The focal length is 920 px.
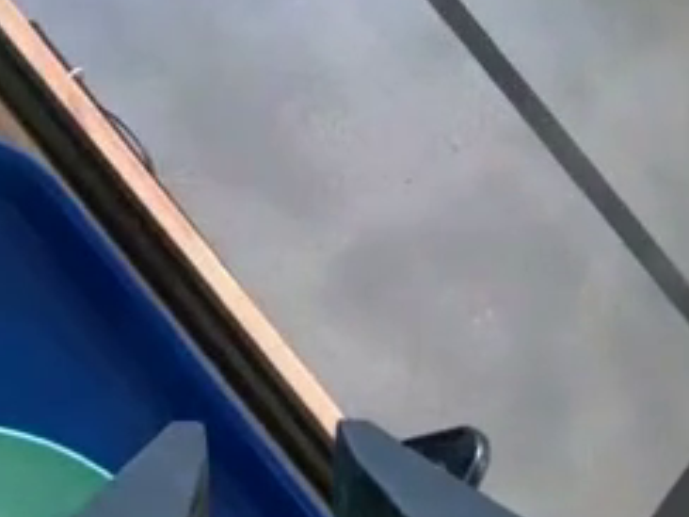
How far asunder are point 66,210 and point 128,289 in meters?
0.05

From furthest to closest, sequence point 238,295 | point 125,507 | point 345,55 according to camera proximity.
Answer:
1. point 345,55
2. point 238,295
3. point 125,507

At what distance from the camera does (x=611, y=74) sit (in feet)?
7.12

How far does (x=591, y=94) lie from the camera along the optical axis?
6.946 ft

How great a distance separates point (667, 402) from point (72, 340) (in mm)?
1661

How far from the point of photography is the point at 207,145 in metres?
1.58

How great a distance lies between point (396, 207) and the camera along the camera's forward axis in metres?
1.74

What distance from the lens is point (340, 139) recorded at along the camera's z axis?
68.04 inches

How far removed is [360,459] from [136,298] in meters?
0.40

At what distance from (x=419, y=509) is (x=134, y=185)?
441 millimetres

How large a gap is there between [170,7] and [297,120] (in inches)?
12.02

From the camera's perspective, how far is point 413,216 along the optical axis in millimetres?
1756

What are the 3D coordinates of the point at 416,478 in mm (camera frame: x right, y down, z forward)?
(7, 21, 89)

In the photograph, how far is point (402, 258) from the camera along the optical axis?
1707 mm

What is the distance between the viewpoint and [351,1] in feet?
6.11

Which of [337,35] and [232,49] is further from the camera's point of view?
[337,35]

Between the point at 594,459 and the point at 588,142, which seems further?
the point at 588,142

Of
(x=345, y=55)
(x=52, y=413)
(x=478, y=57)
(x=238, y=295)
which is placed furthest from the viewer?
(x=478, y=57)

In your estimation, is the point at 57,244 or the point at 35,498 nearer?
the point at 35,498

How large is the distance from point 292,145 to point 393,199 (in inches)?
8.66

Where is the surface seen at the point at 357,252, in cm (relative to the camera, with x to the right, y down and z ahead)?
(1.6, -0.9, 166.1)

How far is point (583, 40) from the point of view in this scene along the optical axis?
216.4 cm

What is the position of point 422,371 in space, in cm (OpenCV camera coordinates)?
(12.9, 19.9, 164.4)
